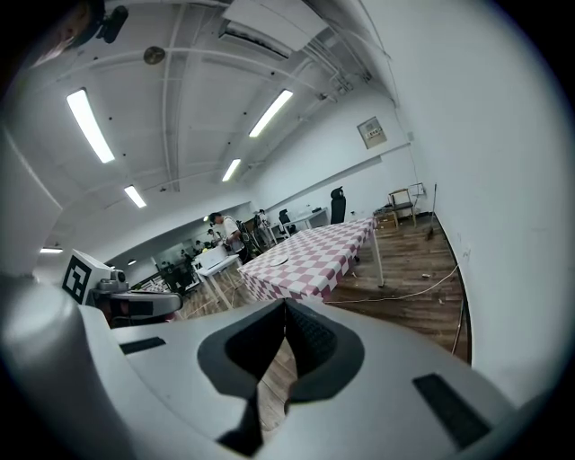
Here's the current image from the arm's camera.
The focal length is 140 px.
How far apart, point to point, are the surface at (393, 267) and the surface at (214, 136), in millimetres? They're about 4238 mm apart.
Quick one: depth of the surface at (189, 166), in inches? 124 in or so.
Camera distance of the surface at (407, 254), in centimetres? Estimated at 143 cm.
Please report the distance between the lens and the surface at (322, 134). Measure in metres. The surface at (322, 134) sits about 2.76 m away.
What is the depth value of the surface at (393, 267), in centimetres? It's roughly 138 cm from the lens.
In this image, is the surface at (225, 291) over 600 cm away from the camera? No
